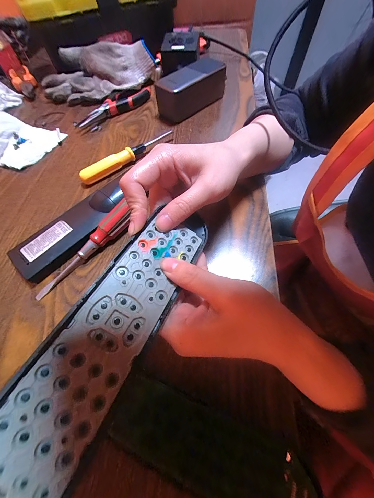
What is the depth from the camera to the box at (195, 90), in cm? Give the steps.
Edges: (157, 106), (225, 71)
True span across the view ≈ 14.0 cm
Span in the image = √((225 - 157)² + (106 - 71)²) = 76 px
Focal length ≈ 200 px
Distance = focal length · true span / span in the image = 200 · 14.0 / 76 = 36.8 cm
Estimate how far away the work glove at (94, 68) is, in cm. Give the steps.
Edges: (41, 83), (155, 66)
True span across the view ≈ 24.4 cm
Span in the image = √((155 - 41)² + (83 - 66)²) = 115 px
Distance = focal length · true span / span in the image = 200 · 24.4 / 115 = 42.4 cm
